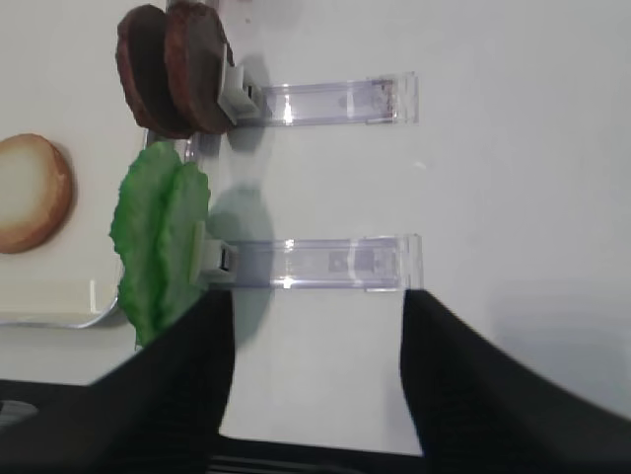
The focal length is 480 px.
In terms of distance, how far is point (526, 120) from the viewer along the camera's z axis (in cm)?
33.3

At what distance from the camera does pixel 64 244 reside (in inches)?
14.61

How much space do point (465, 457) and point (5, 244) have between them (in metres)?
0.385

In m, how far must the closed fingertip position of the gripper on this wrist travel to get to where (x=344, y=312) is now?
0.199

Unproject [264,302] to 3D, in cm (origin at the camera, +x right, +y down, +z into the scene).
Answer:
(-3.7, 5.5, 33.0)

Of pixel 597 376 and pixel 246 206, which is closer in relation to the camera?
pixel 597 376

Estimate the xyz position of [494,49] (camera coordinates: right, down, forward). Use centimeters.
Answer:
(12.9, -12.5, 35.4)

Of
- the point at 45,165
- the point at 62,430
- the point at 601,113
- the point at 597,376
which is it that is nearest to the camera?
the point at 62,430

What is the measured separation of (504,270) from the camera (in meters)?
0.307

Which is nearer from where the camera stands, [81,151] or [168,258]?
[168,258]

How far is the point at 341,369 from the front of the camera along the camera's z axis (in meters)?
0.307

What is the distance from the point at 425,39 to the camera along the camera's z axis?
1.208ft

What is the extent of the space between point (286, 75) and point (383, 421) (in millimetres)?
260

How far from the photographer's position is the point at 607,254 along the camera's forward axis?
11.75 inches

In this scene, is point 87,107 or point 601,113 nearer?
point 601,113

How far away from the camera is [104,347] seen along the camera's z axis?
34.4 cm

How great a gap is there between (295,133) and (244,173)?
0.049m

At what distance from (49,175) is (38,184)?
0.010m

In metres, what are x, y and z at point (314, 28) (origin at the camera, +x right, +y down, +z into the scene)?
(-0.004, -0.156, 0.390)

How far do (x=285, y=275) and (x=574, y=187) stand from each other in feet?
0.650

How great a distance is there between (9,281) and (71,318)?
0.075m

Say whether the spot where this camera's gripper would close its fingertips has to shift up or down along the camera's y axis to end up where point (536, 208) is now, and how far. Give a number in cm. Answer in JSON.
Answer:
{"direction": "up", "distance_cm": 3.4}

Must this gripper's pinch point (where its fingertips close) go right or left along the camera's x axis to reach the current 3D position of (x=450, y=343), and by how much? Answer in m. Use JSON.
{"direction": "right", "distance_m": 0.025}

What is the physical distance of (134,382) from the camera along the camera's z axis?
0.077 metres

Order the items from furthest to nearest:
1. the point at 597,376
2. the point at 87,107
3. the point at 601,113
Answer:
the point at 87,107
the point at 601,113
the point at 597,376

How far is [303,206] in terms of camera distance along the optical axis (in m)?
0.345

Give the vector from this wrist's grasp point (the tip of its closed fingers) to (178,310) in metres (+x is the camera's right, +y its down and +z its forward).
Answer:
(-0.076, 0.023, 0.141)
